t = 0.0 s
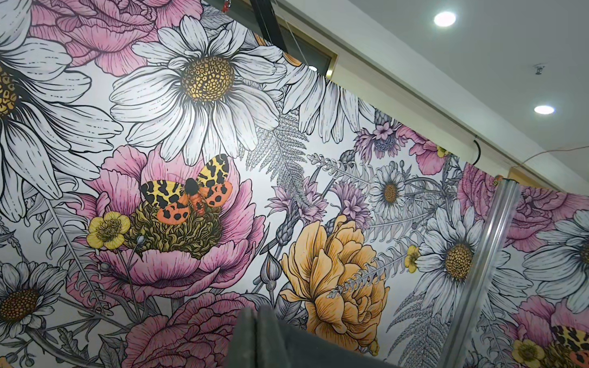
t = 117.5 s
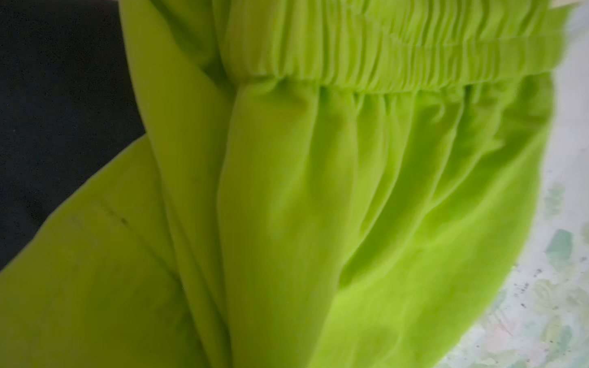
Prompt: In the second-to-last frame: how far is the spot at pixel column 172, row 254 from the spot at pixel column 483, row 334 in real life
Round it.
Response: ~34 in

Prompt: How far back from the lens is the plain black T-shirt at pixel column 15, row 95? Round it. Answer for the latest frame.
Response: ~4 in

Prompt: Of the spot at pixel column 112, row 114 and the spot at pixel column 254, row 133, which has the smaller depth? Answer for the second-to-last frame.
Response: The spot at pixel column 112, row 114

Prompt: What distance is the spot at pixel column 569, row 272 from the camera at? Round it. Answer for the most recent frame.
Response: ~13 in

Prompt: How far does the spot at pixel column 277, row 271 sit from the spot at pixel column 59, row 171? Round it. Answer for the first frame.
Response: ~17 in

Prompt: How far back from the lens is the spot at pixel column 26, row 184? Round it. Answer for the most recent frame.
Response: ~5 in

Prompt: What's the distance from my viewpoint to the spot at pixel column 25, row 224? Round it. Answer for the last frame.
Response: ~5 in

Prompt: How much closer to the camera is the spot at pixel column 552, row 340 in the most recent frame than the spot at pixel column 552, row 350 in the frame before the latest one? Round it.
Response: 15 in

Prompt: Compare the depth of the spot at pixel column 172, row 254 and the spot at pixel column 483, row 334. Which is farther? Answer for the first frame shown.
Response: The spot at pixel column 483, row 334

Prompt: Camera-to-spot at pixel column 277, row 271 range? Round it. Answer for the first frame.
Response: ~23 in

